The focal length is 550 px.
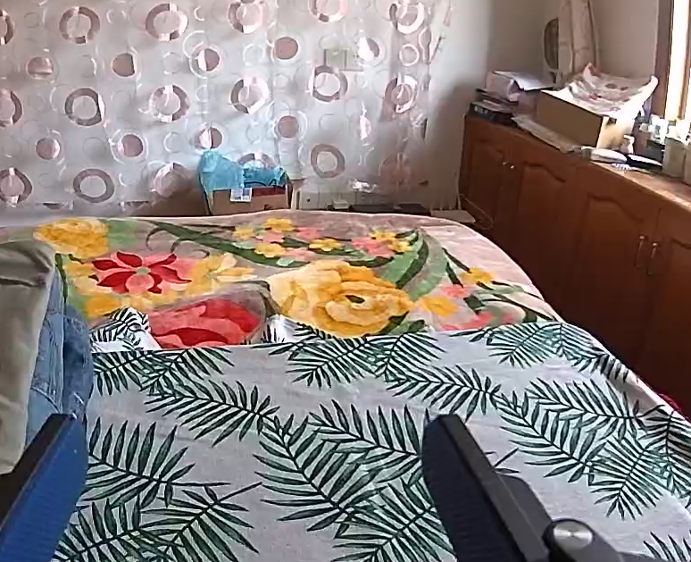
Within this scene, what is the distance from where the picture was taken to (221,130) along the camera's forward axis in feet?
6.78

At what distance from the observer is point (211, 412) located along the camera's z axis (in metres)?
0.42

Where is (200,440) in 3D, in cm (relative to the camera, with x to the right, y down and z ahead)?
(-10.7, 12.0, 39.5)

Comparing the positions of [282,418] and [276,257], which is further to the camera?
[276,257]

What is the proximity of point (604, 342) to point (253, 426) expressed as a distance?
1.58m

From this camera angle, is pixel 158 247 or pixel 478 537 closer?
pixel 478 537

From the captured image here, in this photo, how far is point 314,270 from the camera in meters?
1.27

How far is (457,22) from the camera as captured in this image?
2162 millimetres

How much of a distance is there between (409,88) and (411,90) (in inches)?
0.41

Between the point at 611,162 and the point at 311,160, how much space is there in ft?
3.85

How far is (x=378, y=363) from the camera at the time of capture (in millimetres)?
511

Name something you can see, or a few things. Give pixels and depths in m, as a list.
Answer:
- circle-patterned curtain [161, 36]: 1.836 m
- bed [357, 545]: 0.325 m

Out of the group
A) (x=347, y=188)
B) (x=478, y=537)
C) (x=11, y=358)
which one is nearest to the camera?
(x=478, y=537)

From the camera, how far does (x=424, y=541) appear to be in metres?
0.33

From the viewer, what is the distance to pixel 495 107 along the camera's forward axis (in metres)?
2.22

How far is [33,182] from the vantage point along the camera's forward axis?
6.210ft

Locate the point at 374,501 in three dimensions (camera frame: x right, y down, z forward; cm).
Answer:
(2.4, 15.1, 36.0)

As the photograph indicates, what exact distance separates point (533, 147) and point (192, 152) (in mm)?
1313
